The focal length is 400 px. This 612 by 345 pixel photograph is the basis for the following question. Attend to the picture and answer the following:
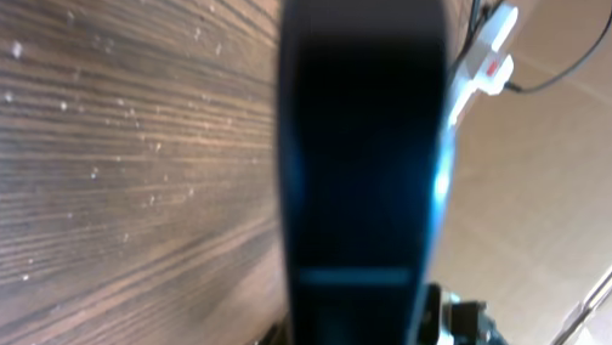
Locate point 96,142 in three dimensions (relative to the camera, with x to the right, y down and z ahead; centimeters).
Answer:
(-6.7, -0.9, 13.2)

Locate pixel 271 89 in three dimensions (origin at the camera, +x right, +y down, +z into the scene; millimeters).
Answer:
(-16, -40, 194)

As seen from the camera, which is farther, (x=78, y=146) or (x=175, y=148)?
(x=175, y=148)

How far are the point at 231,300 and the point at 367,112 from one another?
0.298 metres

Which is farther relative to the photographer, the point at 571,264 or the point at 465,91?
the point at 571,264

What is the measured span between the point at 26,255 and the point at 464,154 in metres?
0.904

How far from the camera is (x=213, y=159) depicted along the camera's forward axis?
0.188 meters

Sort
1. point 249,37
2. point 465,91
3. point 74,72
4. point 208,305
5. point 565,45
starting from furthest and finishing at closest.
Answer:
point 565,45 → point 465,91 → point 208,305 → point 249,37 → point 74,72

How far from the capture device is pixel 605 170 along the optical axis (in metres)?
0.777

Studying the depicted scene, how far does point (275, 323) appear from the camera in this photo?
0.467m

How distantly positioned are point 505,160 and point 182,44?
88.4 centimetres

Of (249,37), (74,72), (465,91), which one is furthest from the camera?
(465,91)

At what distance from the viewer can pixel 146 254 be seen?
188mm

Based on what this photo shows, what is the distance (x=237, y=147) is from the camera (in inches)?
7.84

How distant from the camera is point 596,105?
78.2cm

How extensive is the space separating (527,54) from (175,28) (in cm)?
91.6

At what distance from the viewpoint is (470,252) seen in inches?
35.72

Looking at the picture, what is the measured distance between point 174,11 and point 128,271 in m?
0.117

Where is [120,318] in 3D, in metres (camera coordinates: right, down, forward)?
(-0.091, 0.073, 0.201)

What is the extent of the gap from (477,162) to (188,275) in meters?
0.816

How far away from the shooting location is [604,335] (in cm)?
78.9

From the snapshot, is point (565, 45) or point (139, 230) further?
point (565, 45)

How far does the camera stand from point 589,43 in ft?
2.575
